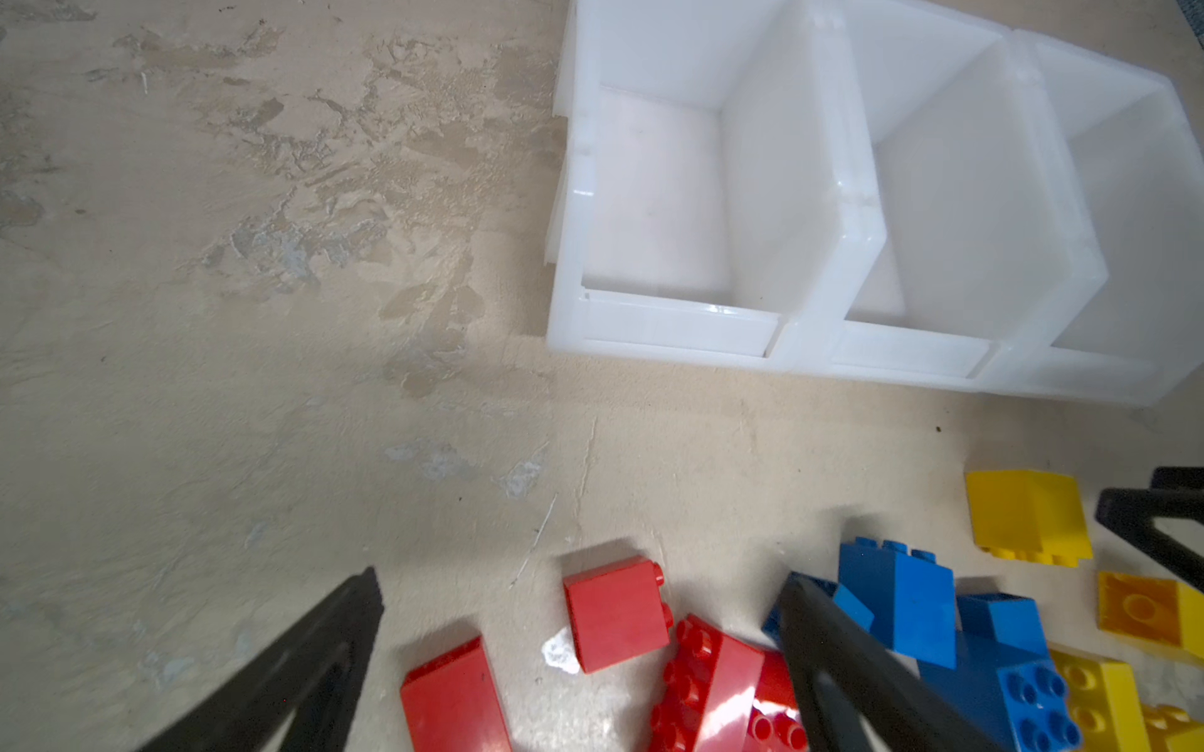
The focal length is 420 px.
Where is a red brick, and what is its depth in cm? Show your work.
Location: (615, 611)
Edge pixels: (571, 627), (662, 600)
Apparent size = √((662 - 571)² + (627 - 600)²) = 95 px
Physical size ≈ 4.0 cm
Distance from the camera = focal length · physical size / apparent size = 420 · 4.0 / 95 = 17.7 cm
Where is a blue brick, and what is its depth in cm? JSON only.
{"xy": [895, 599], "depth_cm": 18.6}
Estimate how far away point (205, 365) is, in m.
0.180
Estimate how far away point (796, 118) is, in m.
0.201
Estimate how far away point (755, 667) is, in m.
0.170
